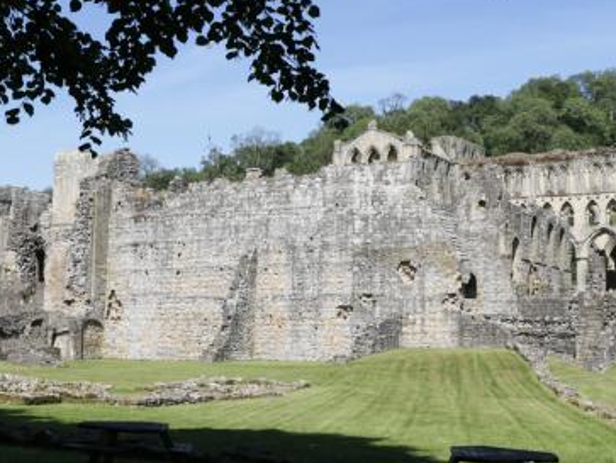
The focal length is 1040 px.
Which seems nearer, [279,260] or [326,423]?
[326,423]

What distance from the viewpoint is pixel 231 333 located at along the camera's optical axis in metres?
37.4

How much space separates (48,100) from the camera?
12.4 metres

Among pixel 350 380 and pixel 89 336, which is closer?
pixel 350 380

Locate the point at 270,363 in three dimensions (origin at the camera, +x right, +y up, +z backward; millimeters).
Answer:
(-1231, -4355, -33963)

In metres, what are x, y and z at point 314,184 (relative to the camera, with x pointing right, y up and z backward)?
(0.24, 1.76, -38.70)

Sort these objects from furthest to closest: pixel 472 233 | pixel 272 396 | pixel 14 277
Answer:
pixel 14 277 > pixel 472 233 > pixel 272 396

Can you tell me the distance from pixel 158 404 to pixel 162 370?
1086cm

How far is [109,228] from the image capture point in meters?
43.8

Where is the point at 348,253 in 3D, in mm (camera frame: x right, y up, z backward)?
(1449, -796, -37340)

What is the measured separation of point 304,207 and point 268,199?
164 cm

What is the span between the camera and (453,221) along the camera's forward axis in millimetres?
36587

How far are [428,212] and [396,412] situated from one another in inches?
689

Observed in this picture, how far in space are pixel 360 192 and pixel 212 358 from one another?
8.00m

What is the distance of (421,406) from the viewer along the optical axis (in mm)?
20565

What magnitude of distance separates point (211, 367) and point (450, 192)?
40.5 ft

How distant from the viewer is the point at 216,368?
31.9 meters

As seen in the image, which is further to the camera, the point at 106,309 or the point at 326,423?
the point at 106,309

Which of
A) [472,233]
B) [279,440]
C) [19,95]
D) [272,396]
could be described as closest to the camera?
[19,95]

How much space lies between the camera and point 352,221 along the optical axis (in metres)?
37.6

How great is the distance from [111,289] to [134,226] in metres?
2.88

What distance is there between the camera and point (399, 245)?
120 ft

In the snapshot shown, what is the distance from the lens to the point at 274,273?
3876 cm
